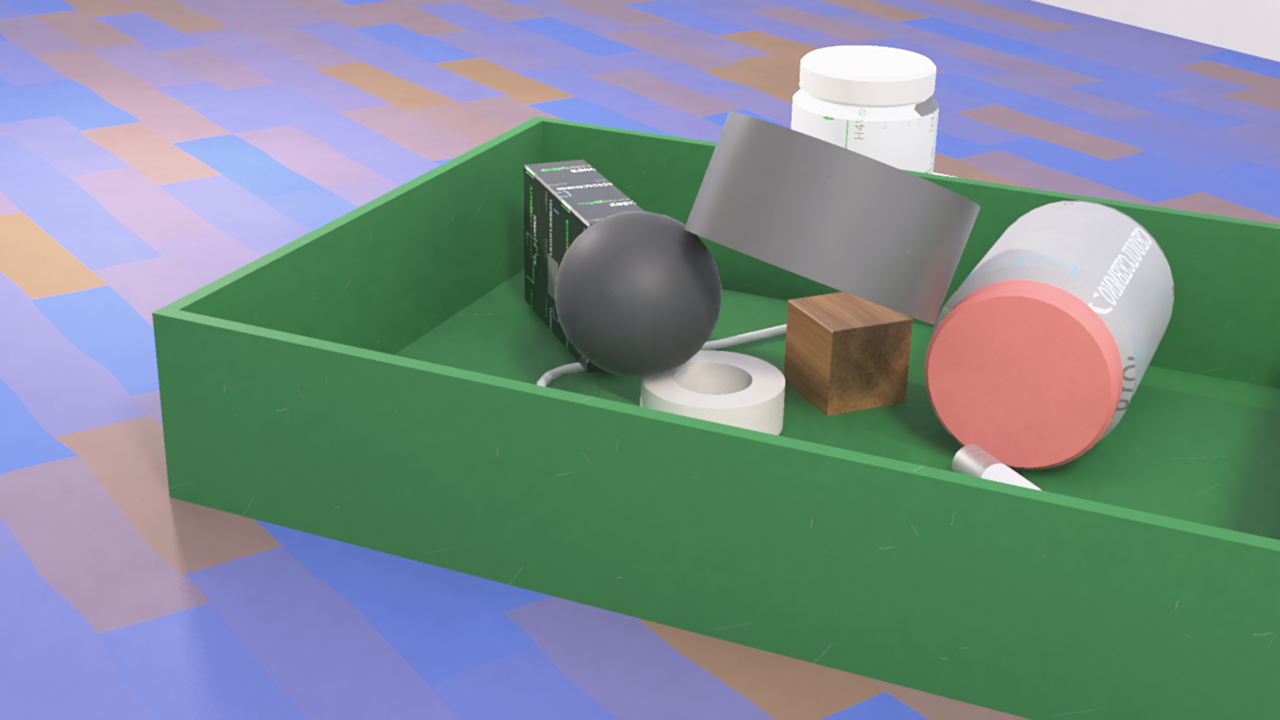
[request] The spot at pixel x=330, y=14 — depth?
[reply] 56.7 inches
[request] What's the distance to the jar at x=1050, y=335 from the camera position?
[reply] 26.3 inches
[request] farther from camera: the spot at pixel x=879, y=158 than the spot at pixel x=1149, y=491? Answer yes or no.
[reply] yes
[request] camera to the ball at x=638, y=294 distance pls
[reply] 26.8 inches
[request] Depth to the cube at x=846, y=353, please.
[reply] 29.0 inches
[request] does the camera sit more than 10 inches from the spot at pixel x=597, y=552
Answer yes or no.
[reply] yes
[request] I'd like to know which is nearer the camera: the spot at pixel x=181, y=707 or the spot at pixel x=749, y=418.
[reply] the spot at pixel x=181, y=707
